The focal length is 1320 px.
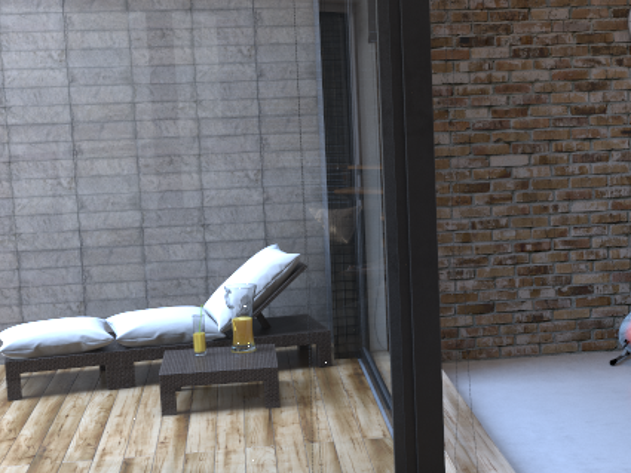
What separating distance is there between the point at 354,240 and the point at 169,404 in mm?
926

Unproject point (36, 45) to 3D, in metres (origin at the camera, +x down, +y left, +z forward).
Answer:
(-0.68, 0.98, 4.85)

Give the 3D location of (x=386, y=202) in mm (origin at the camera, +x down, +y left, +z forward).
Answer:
(-119, -250, 4601)

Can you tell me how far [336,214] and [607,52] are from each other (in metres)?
3.54

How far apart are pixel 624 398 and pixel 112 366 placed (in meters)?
2.98

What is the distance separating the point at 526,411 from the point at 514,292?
131cm

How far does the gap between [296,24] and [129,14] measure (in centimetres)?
60

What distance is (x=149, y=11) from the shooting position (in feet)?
15.5

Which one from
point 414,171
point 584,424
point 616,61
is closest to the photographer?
point 414,171

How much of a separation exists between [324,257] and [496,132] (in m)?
3.21

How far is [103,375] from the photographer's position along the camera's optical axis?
495cm

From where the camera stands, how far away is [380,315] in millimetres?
4677

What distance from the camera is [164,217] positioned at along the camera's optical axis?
4.82 metres

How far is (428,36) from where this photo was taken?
449 centimetres

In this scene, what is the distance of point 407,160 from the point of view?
4536mm

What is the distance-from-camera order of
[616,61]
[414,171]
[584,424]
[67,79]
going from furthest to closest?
1. [616,61]
2. [584,424]
3. [67,79]
4. [414,171]

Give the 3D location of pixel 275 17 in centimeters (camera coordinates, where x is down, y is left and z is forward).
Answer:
(-76, 13, 463)

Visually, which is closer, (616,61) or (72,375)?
(72,375)

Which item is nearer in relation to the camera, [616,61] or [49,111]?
[49,111]

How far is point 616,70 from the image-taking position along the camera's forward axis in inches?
301

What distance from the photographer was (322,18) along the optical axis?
15.1 feet

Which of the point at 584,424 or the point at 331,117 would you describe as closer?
the point at 331,117

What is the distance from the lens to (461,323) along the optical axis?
778cm
